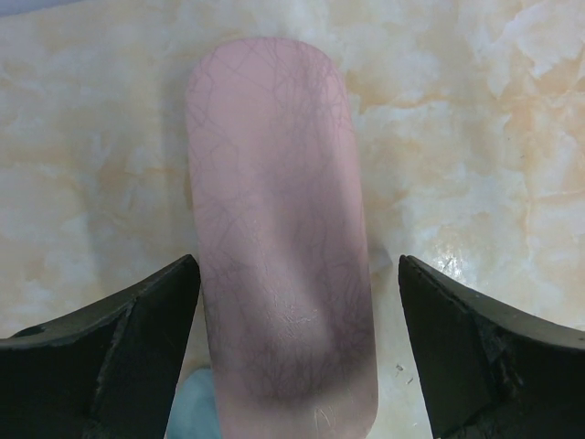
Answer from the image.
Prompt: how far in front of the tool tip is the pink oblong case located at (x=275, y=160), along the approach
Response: 0.7 centimeters

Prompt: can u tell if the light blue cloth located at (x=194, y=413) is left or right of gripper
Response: left

